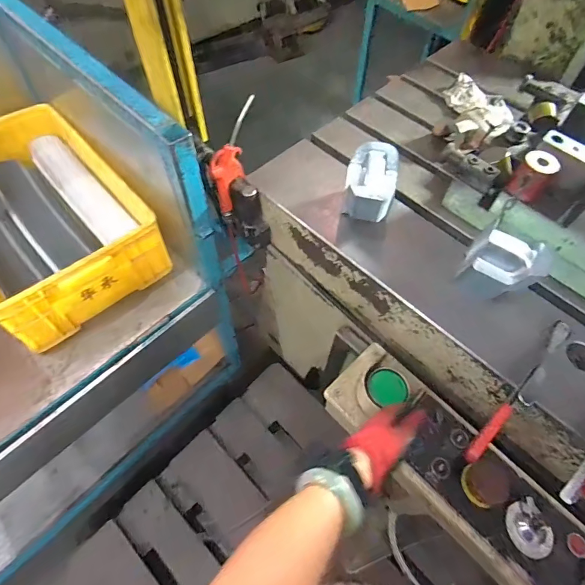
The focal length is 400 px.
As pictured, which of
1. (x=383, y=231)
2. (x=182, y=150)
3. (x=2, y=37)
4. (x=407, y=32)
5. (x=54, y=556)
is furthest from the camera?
(x=407, y=32)

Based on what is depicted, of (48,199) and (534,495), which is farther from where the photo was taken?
(48,199)

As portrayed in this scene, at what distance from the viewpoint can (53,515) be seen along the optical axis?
115.3 cm

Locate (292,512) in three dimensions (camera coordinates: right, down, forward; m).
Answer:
(0.002, 0.202, 0.385)

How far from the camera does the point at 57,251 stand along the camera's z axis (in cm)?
84.1

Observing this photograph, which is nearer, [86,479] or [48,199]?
[48,199]

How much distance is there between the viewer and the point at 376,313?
2.314ft

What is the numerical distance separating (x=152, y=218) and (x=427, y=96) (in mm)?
673

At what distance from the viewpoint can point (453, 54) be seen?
1247mm

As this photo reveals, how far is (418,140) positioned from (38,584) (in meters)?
1.42

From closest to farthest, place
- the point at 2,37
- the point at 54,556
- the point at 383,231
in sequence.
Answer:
the point at 383,231, the point at 2,37, the point at 54,556

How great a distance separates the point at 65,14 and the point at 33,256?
1600 mm

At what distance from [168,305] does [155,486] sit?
61.9 centimetres

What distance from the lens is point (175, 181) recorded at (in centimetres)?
65.6

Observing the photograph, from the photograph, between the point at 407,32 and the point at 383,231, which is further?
the point at 407,32

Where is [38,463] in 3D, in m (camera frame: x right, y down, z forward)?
(-0.631, 0.422, 1.065)

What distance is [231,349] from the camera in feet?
4.24

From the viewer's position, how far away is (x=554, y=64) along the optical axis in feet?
3.13

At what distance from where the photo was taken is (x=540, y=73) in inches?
39.40

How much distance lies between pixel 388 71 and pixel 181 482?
1.57 m

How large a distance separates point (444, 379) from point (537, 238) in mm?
283

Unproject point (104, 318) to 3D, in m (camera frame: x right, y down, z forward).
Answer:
(-0.398, 0.051, 0.879)

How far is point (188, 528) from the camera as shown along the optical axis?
3.884 ft
